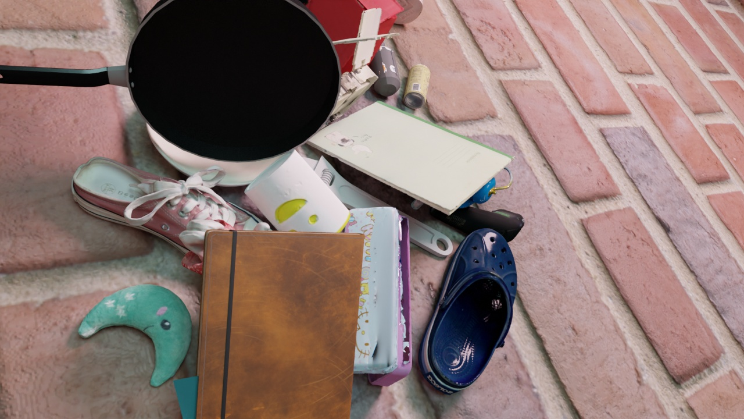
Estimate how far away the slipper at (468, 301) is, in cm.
70.6
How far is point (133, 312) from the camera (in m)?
0.528
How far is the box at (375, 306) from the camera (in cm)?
64.7
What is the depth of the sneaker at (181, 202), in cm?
59.5
